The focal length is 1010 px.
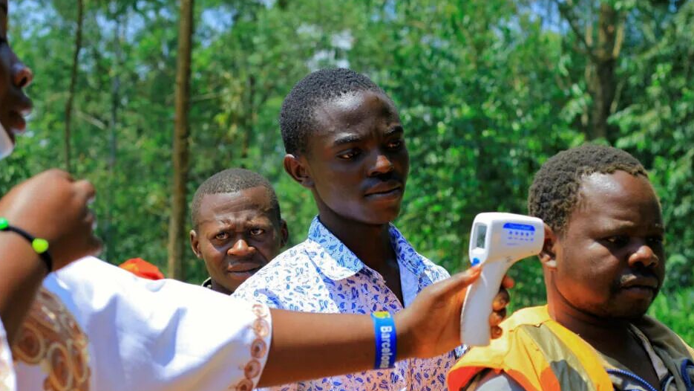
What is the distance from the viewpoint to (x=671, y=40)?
1319 cm

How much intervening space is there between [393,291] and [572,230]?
61 cm

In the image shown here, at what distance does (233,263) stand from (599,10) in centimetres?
1545

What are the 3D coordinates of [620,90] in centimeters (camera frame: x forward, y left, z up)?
(1783, -482, 185)

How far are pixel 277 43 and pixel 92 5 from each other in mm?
5766

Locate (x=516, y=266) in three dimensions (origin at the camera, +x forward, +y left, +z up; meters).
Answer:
(12.71, -2.14, -0.89)

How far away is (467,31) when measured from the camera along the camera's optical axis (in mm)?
14908

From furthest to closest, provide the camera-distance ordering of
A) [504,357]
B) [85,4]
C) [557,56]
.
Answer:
[85,4]
[557,56]
[504,357]

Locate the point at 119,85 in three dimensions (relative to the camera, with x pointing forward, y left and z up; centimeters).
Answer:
(2760, 621, 298)

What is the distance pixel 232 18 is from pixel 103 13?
4.85 m

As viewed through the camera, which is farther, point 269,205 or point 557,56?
point 557,56

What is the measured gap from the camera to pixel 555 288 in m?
2.93

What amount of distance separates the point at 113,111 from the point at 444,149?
1532 centimetres

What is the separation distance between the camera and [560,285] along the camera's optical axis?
289cm

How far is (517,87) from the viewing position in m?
15.4

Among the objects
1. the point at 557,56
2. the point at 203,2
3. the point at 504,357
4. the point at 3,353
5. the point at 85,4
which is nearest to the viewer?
the point at 3,353

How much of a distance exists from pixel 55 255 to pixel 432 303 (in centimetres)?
90

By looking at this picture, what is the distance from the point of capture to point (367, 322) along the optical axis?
2.12m

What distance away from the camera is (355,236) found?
3.14m

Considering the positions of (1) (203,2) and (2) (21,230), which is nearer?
(2) (21,230)

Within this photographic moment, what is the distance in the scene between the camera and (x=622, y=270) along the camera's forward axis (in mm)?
2790

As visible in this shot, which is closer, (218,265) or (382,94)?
(382,94)

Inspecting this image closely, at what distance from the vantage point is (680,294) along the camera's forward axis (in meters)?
14.1
